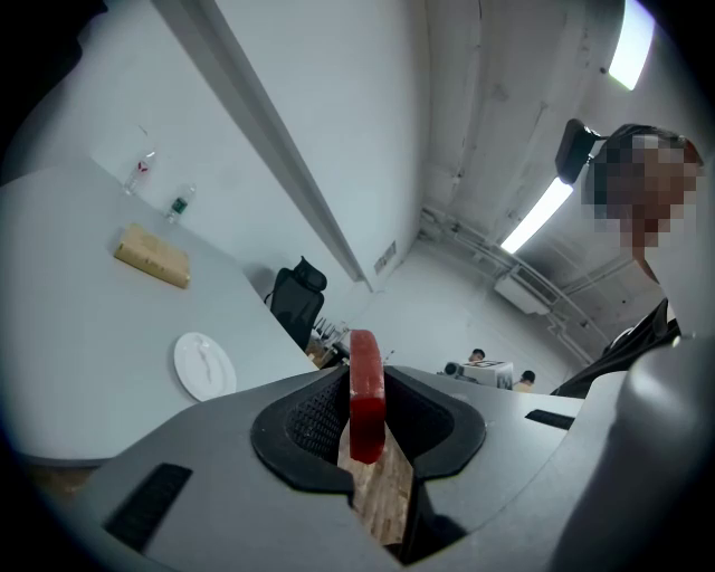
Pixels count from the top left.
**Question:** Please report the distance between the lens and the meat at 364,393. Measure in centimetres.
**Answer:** 7.3 centimetres

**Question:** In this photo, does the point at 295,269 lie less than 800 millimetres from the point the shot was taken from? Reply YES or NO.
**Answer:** NO

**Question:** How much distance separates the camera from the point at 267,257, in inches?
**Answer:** 46.5 inches

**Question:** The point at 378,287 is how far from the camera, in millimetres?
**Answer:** 3161 millimetres

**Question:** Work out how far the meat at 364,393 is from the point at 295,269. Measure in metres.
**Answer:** 1.134 metres

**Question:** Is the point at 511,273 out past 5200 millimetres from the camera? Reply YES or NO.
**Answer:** NO

